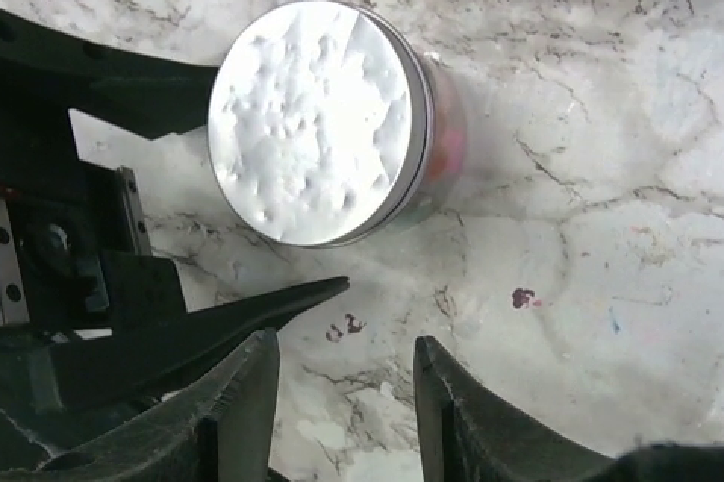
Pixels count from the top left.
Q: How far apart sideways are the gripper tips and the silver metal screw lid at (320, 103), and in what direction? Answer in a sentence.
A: That's 0.9 centimeters to the left.
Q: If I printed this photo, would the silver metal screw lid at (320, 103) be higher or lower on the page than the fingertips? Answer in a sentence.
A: The silver metal screw lid at (320, 103) is higher in the photo.
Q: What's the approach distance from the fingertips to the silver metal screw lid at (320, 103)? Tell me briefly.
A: Something like 8.9 centimeters.
